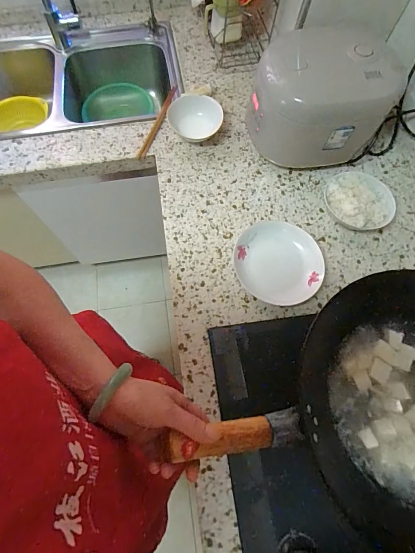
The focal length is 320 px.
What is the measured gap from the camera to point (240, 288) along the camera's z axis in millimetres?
646

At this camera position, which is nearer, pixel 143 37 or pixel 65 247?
pixel 143 37

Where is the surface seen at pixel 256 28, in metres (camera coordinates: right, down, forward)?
(0.126, -0.646, 0.742)

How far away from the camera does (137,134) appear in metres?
0.737

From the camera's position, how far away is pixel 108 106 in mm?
977

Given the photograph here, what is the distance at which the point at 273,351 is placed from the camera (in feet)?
1.971

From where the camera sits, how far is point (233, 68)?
2.641 ft

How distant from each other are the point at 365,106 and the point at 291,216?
247mm

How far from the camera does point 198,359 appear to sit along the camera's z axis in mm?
603

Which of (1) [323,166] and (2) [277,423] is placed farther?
(1) [323,166]

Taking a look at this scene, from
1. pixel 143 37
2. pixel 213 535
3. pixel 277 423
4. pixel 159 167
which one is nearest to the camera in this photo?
pixel 277 423

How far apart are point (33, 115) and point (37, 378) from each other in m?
0.968

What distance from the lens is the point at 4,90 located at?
94.5cm

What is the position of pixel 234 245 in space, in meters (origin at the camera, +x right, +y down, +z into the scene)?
(0.053, -0.071, 0.664)

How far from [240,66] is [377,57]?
380 mm

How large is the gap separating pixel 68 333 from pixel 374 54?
27.27 inches

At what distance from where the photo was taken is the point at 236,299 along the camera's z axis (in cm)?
64.0

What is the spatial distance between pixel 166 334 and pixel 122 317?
7.98 inches

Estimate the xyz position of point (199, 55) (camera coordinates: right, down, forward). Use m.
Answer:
(-0.023, -0.635, 0.817)

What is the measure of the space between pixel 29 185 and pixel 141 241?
54.0cm

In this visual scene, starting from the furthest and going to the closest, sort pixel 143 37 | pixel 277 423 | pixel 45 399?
pixel 143 37, pixel 277 423, pixel 45 399

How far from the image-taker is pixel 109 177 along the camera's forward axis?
773 mm

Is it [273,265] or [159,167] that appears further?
[159,167]
